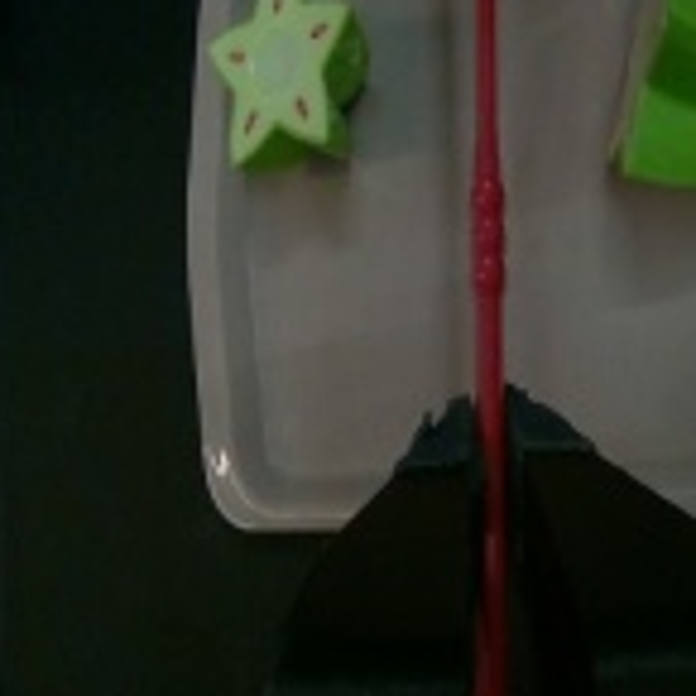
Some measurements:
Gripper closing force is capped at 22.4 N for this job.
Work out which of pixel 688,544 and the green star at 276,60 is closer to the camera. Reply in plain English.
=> The closer one is pixel 688,544.
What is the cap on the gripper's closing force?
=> 22.4 N
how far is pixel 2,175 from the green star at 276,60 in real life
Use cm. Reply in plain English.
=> Roughly 14.1 centimeters in a straight line.
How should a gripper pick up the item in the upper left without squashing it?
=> Grip its sides gently
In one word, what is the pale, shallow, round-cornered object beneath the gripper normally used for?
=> Holding
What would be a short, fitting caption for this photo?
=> Gripper holding a red stick over a tray
